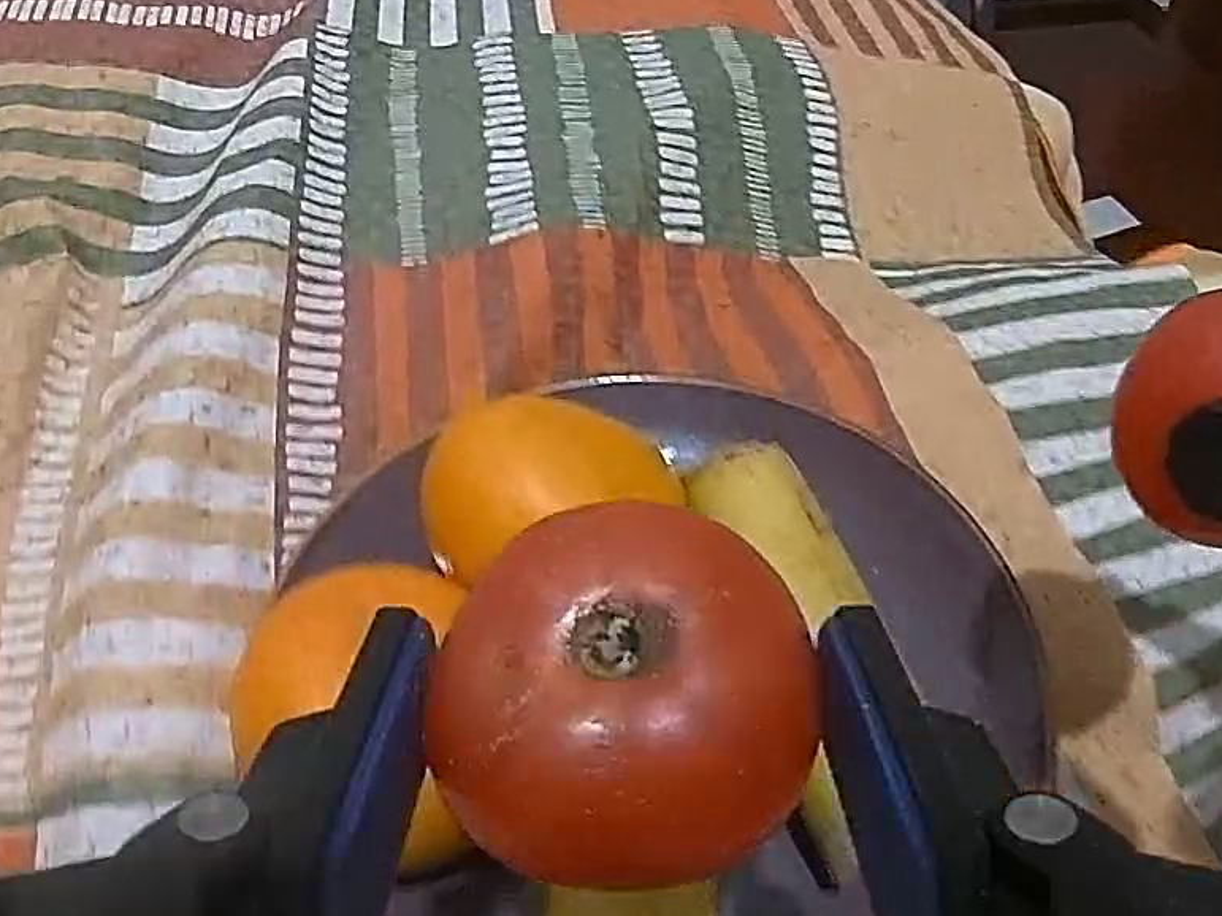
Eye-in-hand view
Input: Going by the image alone, is the dark purple plate at (953, 598) on the right or the left of the red tomato at (622, 690)?
Output: Right.
Input: Tell me: is the dark purple plate at (953, 598) closer to or farther from the camera than the red tomato at (622, 690)?
Output: Farther.
Input: Is the red tomato at (622, 690) too wide to grasp if the fingers open to 0.03 metres? Answer yes or no.
Output: Yes.
